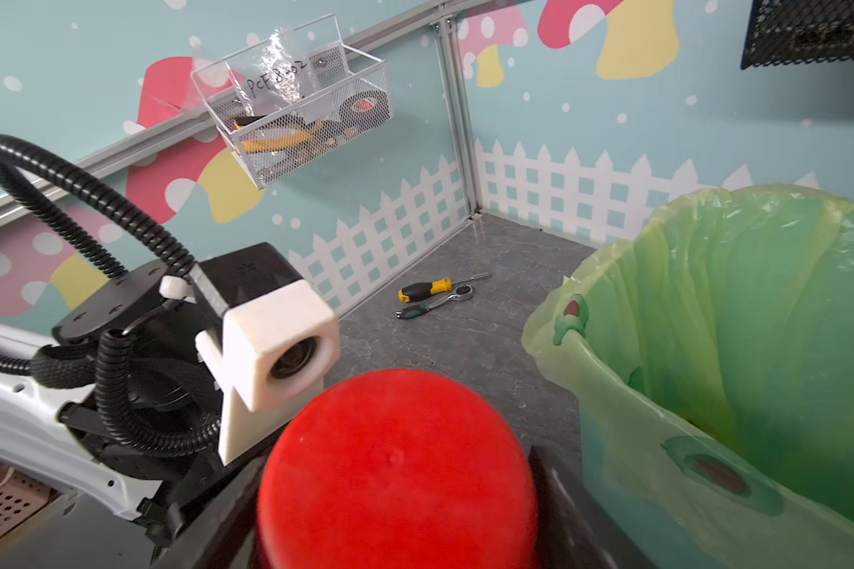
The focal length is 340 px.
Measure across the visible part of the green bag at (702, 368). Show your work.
Actual size ≈ 23.6 cm
Opposite edges: (702, 191), (702, 551)
Size in the image = 551 - 191 = 360 px
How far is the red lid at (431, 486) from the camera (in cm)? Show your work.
Actual size ≈ 6.3 cm
Opposite edges: (261, 486), (533, 486)
Size in the image = 533 - 261 = 272 px
Depth = focal length * actual size / size in the image = 340 * 6.3 / 272 = 7.9 cm
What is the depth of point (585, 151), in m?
0.612
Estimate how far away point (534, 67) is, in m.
0.608
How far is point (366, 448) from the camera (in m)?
0.083
